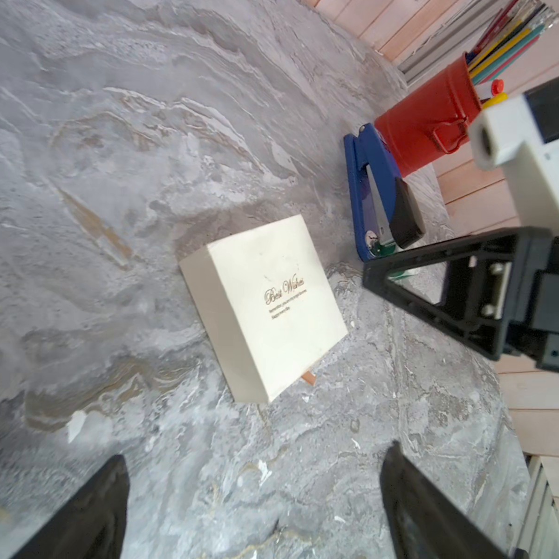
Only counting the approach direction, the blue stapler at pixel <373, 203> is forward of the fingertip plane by 0.289 metres.
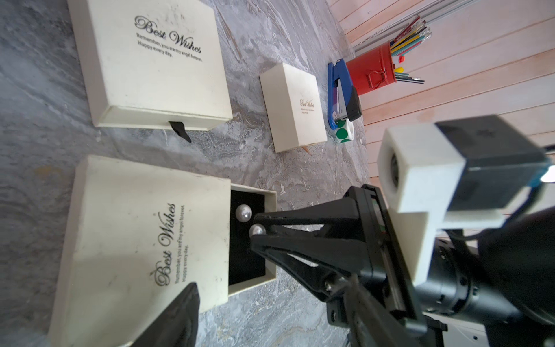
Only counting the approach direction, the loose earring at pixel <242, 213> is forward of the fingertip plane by 0.063 metres.
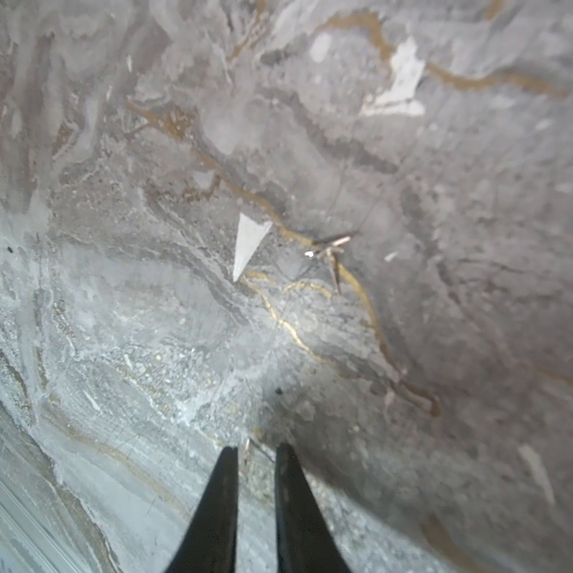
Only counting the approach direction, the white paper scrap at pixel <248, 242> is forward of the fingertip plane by 0.024 metres.
